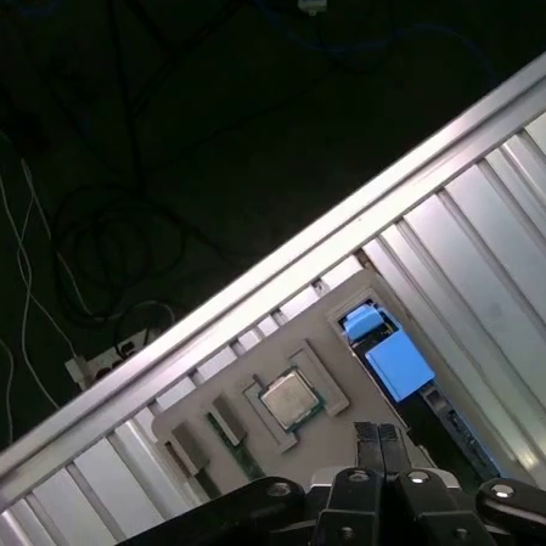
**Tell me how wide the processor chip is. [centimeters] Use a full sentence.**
Width-wise, the processor chip comes in at 3.4 cm.

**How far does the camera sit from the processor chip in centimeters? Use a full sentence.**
Seen from the camera, the processor chip lies at a depth of 35.0 cm.

